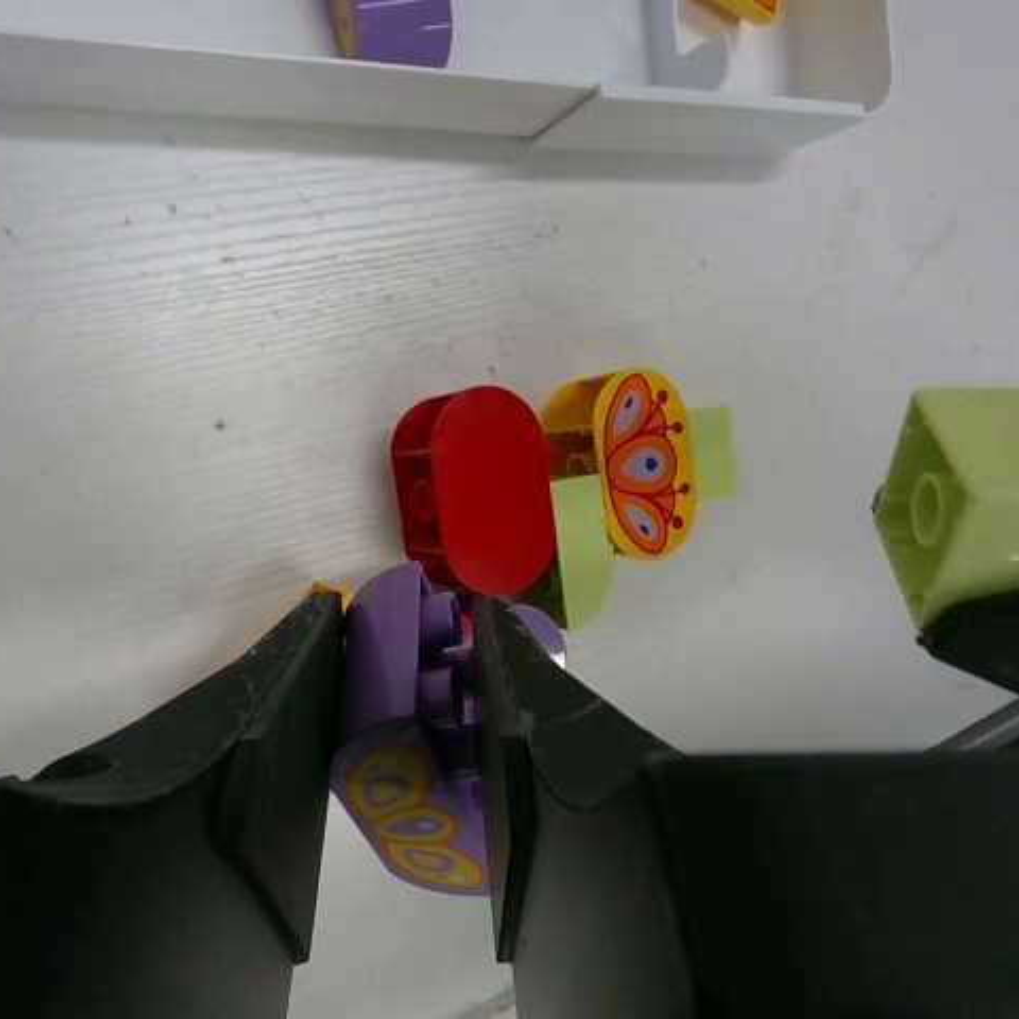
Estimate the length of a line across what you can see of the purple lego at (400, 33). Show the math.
Actual span ~ 3.4 cm
Edges: (336, 33), (451, 33)
Apparent span = 451 - 336 = 115 px
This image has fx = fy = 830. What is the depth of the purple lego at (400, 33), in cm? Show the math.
Distance = focal length * actual span / apparent span = 830 * 3.4 / 115 = 24.5 cm
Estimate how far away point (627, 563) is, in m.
0.307
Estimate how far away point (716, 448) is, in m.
0.284
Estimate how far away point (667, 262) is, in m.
0.311
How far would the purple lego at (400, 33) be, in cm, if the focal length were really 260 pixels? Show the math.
Distance = focal length * actual span / apparent span = 260 * 3.4 / 115 = 7.7 cm
